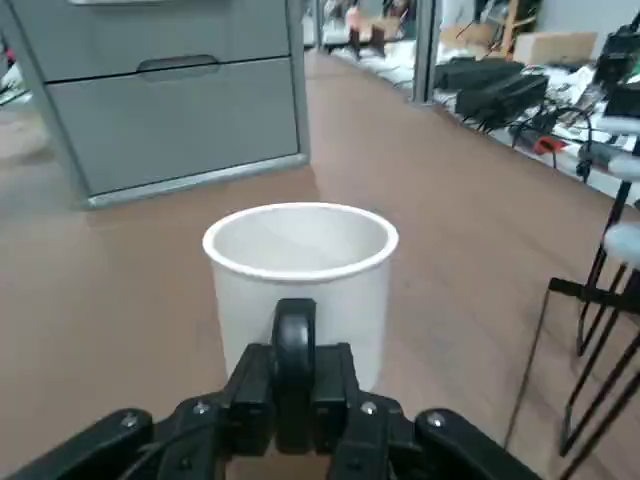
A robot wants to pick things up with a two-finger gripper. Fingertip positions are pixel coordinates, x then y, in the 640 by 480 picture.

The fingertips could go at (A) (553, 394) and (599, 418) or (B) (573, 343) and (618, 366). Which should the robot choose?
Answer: B

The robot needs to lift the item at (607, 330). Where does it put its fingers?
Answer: [[573, 344], [618, 365]]

